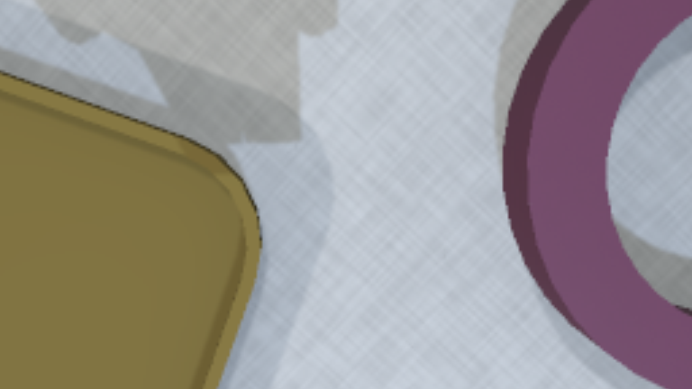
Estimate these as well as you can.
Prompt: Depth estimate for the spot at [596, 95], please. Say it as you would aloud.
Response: Eight inches

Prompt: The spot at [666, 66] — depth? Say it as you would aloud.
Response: Nine inches

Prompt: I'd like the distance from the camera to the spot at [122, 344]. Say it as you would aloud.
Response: Nine inches

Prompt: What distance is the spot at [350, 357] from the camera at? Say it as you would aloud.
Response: Nine inches

